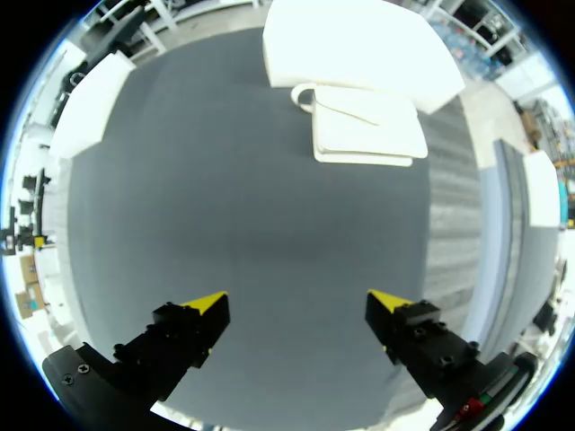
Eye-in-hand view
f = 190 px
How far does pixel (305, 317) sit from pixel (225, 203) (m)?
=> Approx. 0.253 m.
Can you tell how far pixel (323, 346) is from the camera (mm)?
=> Approx. 322 mm.
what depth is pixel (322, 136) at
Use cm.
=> Approx. 25.4 cm.
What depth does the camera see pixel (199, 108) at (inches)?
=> Approx. 12.6 in.
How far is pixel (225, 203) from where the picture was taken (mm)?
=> Approx. 322 mm.
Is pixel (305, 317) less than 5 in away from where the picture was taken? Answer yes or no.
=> No.
